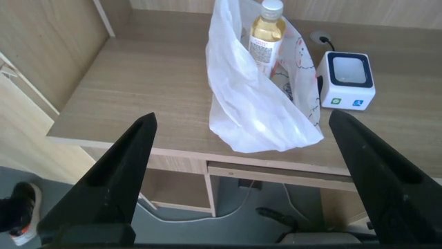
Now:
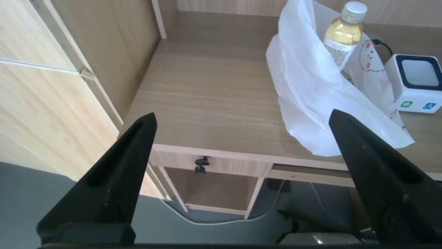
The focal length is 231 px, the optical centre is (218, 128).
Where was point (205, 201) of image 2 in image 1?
[171, 199]
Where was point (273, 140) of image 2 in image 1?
[198, 136]
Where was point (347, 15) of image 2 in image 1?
[264, 12]
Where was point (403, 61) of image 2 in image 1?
[334, 59]
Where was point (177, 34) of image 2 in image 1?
[126, 32]
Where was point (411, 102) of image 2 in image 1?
[340, 99]
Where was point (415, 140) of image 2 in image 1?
hidden
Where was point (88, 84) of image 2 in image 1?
[13, 81]
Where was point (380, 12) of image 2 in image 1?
[329, 11]
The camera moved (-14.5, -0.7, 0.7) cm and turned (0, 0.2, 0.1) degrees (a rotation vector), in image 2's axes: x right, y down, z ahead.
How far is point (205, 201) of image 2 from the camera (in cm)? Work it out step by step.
In image 1: (171, 199)
Lens distortion: small
Corrected for the turn = (171, 199) rotated by (0, -0.2, -0.1) degrees = (170, 199)
Shift in x = 170 − 205 = -35 px
Pixels from centre = 170 − 218 = -48 px
Depth = (focal length × move right − pixels from centre × move ahead) / shift = (231 × (-14.5) − (-48) × 0.7) / (-35) = (-3349.5 − (-33.6)) / (-35) = -3315.9 / (-35) = 94.7 cm
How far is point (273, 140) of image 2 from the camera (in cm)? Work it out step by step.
In image 1: (198, 136)
Lens distortion: small
Corrected for the turn = (198, 136) rotated by (0, -0.2, -0.1) degrees = (197, 136)
Shift in x = 197 − 273 = -76 px
Pixels from centre = 197 − 218 = -21 px
Depth = (focal length × move right − pixels from centre × move ahead) / shift = (231 × (-14.5) − (-21) × 0.7) / (-76) = (-3349.5 − (-14.7)) / (-76) = -3334.8 / (-76) = 43.9 cm
